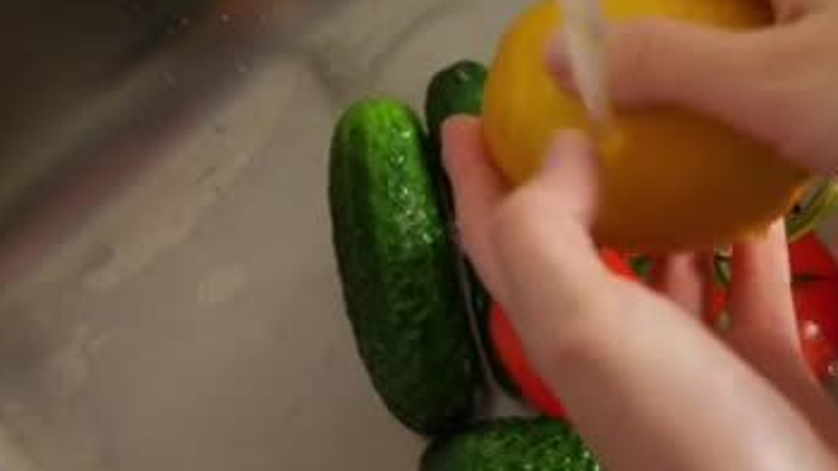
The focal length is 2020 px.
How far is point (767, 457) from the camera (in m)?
0.47
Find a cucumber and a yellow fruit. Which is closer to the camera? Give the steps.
Cucumber: pixel (401, 266), depth: about 67.3 cm
Yellow fruit: pixel (642, 144), depth: about 49.1 cm
Depths: 49.1 < 67.3
Closer: yellow fruit
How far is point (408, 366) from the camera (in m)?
0.68
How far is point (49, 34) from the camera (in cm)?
73.4
